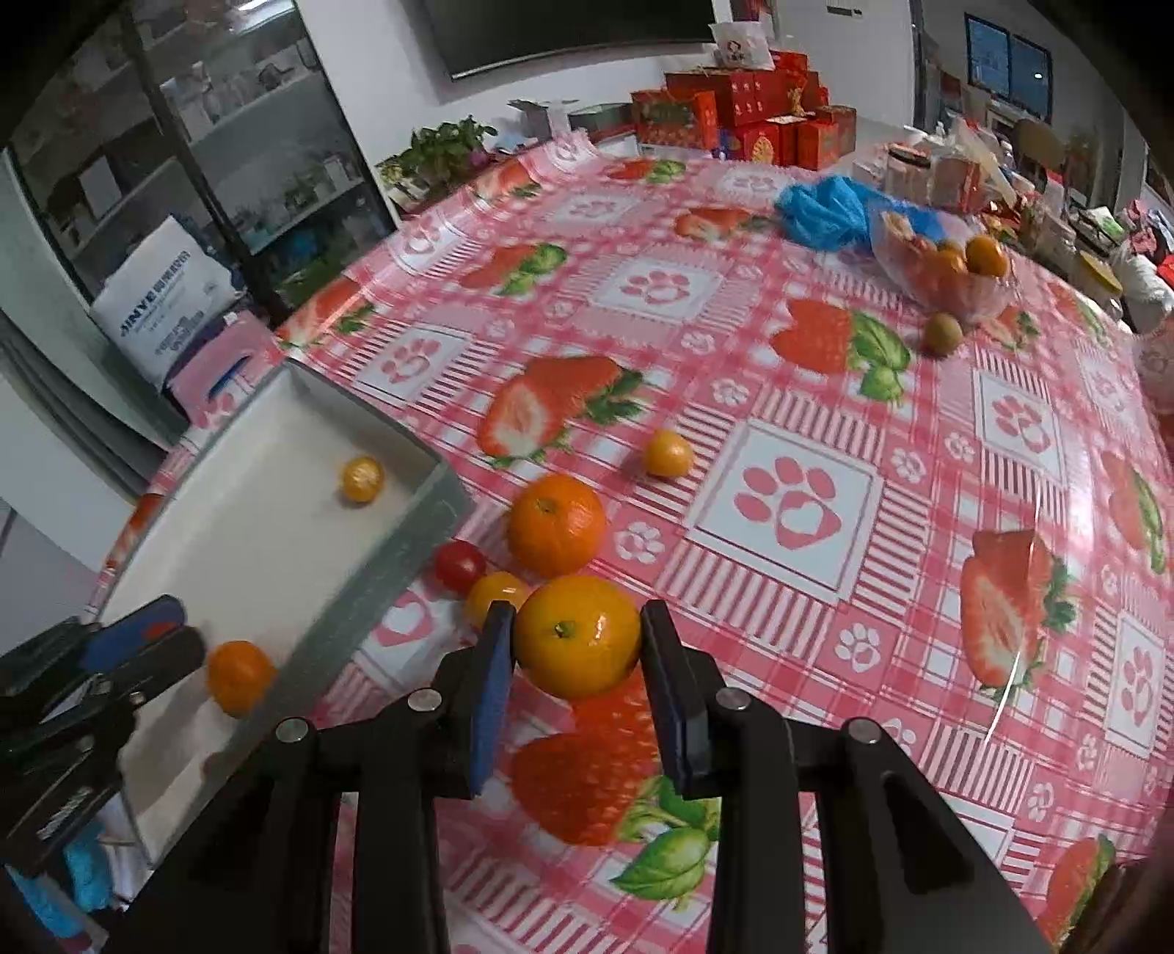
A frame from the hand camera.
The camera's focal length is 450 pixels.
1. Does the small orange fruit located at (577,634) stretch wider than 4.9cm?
no
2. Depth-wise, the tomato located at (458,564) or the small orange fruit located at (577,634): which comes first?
small orange fruit
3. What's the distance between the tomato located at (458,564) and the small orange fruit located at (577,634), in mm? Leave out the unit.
89
